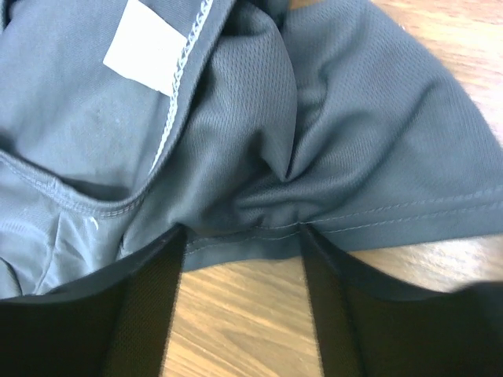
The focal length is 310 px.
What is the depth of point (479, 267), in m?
0.127
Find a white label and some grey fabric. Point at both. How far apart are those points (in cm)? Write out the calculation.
White label: pixel (144, 51), depth ~ 10.7 cm
Grey fabric: pixel (315, 117), depth ~ 12.0 cm
Offset in the image plane ~ 6.6 cm
Depth offset = 12.0 - 10.7 = 1.3 cm
Straight-line distance = sqrt(offset in the image plane**2 + depth offset**2) = sqrt(6.6**2 + 1.3**2) = 6.7 cm
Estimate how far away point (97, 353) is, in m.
0.066
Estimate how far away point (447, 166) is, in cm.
12.1
